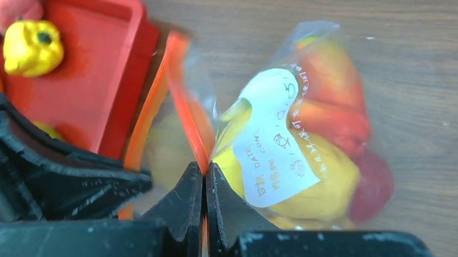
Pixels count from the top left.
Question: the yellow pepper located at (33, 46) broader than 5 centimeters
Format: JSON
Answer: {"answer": true}

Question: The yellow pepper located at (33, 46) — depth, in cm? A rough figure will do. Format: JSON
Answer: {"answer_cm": 44}

